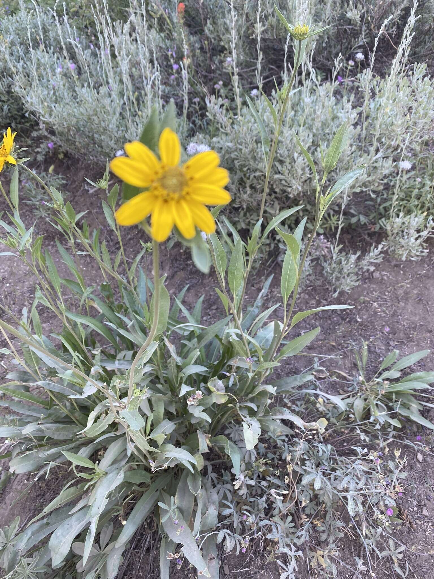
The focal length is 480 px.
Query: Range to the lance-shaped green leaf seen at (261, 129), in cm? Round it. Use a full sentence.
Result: From where the picture was taken, the lance-shaped green leaf seen at (261, 129) is about 45cm away.
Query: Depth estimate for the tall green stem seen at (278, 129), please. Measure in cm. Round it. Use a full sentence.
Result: The tall green stem seen at (278, 129) lies at roughly 41cm from the camera.
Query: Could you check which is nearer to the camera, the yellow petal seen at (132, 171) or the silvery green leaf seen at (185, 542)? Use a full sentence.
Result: Out of the yellow petal seen at (132, 171) and the silvery green leaf seen at (185, 542), closest to the camera is the yellow petal.
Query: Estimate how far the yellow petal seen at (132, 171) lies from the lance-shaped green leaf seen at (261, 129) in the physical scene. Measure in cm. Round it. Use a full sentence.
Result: Taking depth into account, the lance-shaped green leaf seen at (261, 129) and the yellow petal seen at (132, 171) are 22cm apart.
